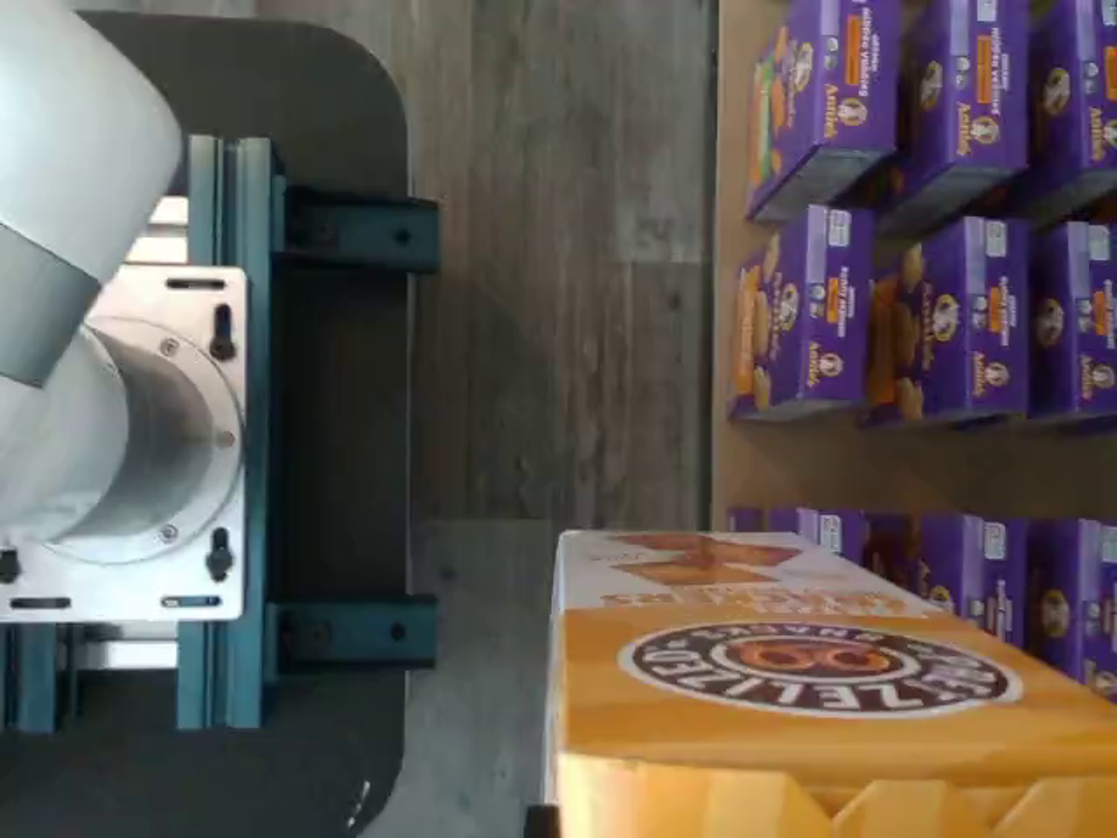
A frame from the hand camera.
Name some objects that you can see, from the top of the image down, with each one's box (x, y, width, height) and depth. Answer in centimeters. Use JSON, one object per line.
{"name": "purple cracker box", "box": [747, 0, 154, 222], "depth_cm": 75.2}
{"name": "purple cracker box", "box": [867, 0, 163, 236], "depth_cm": 76.1}
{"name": "purple cracker box", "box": [1009, 0, 108, 225], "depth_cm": 78.5}
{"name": "purple cracker box", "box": [730, 206, 143, 213], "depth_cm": 74.6}
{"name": "purple cracker box", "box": [867, 216, 161, 208], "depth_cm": 77.7}
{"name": "purple cracker box", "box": [1030, 222, 87, 200], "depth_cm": 77.1}
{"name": "purple cracker box", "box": [918, 515, 108, 131], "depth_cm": 73.9}
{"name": "purple cracker box", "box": [1028, 519, 89, 181], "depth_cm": 77.0}

